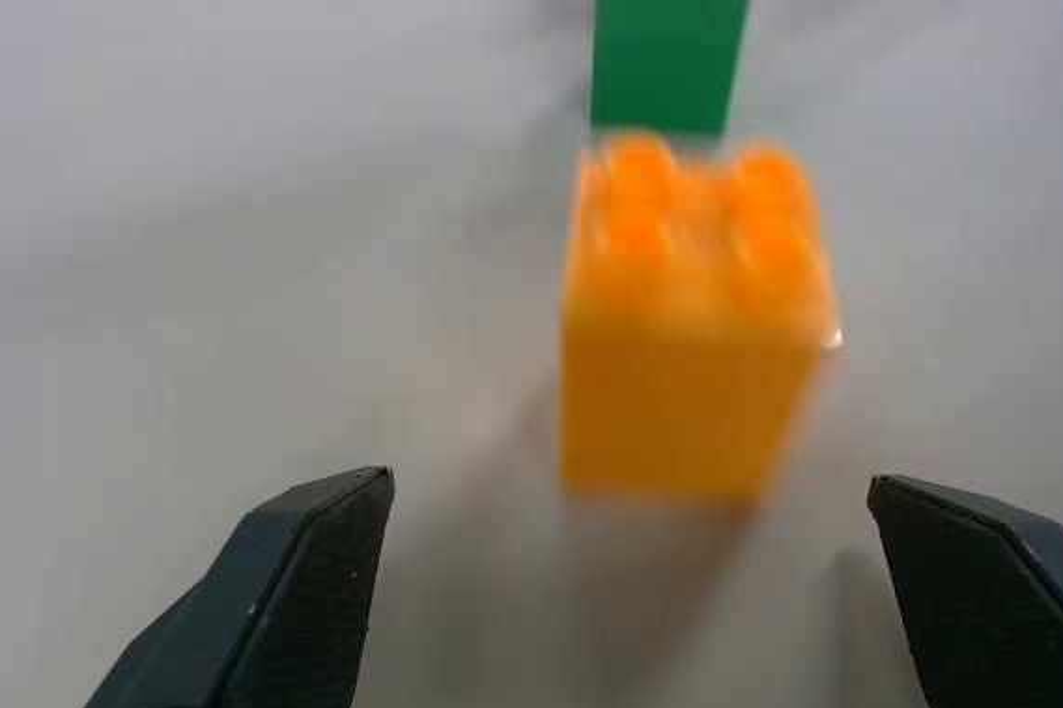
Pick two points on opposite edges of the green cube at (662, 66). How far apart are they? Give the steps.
True size: about 3.0 cm
Endpoints: (593, 64), (735, 70)
Size in the image = sqrt((735 - 593)^2 + (70 - 64)^2) = 142 px
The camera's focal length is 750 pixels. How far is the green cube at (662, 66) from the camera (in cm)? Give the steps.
Distance = focal length * true size / size in the image = 750 * 3.0 / 142 = 15.8 cm
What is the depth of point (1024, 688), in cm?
6.8
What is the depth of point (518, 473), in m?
0.11
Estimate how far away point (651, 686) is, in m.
0.09
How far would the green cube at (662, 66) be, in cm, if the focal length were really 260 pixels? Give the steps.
Distance = focal length * true size / size in the image = 260 * 3.0 / 142 = 5.5 cm
